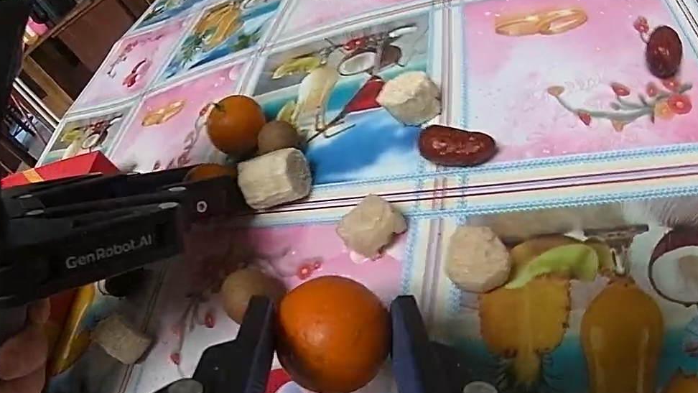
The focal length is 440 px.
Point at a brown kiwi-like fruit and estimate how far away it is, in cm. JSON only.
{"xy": [248, 281], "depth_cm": 17.8}
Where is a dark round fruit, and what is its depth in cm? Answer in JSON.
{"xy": [663, 48], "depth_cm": 14.5}
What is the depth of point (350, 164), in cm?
21.0
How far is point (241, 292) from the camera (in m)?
0.174
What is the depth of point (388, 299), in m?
0.159
